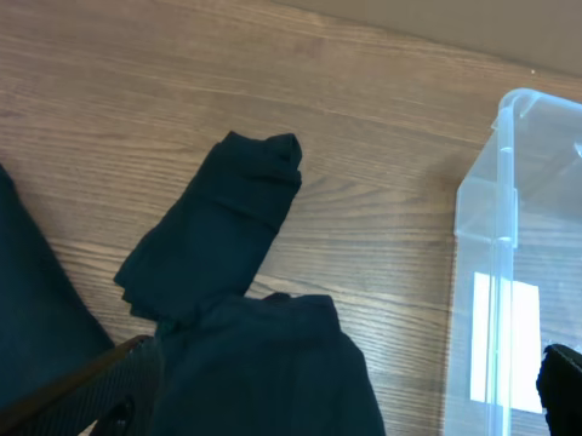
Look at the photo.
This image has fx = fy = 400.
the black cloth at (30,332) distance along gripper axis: 6 inches.
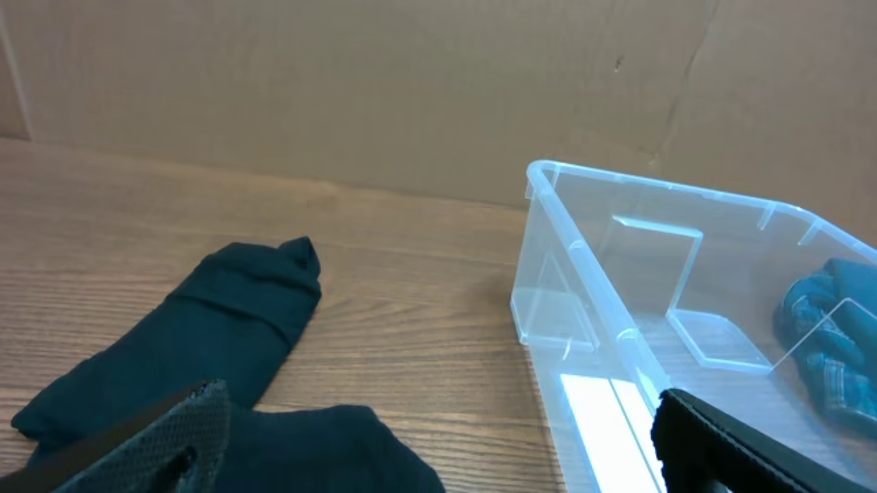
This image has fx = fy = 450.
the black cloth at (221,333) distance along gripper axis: 6 inches.
